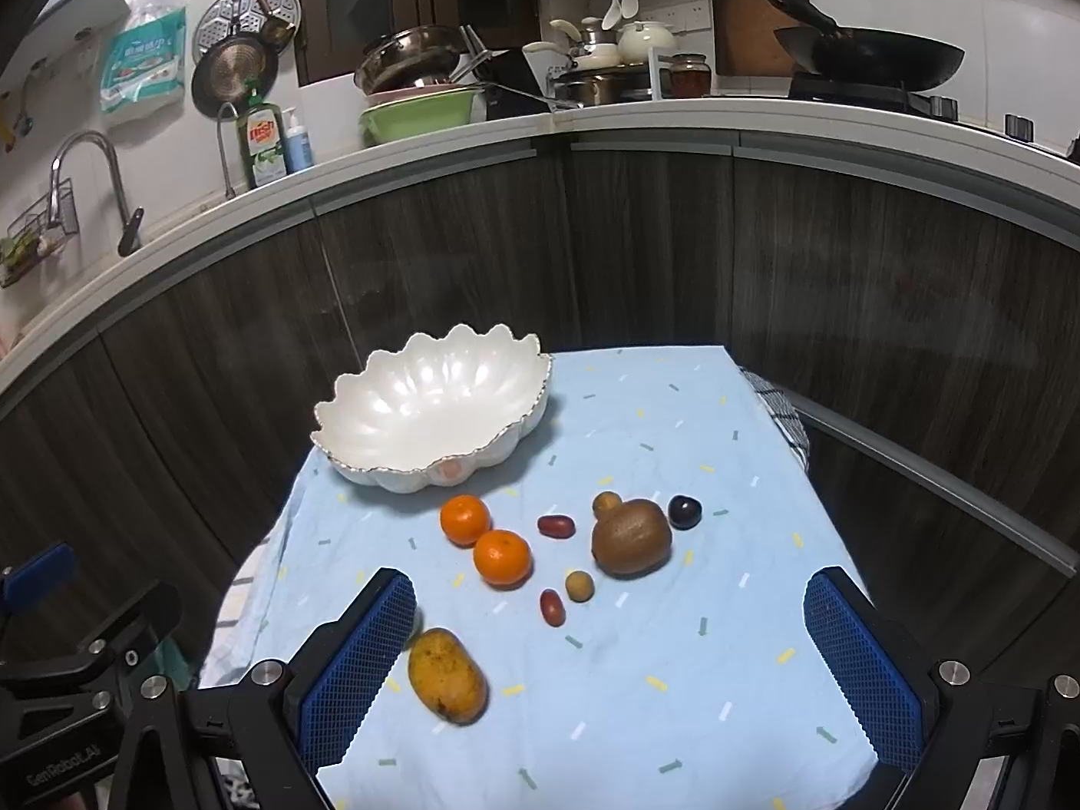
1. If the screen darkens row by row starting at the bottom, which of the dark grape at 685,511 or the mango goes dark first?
The mango
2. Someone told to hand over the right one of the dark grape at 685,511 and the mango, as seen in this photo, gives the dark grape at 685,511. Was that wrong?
No
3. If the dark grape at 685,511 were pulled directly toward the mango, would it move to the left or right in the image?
Left
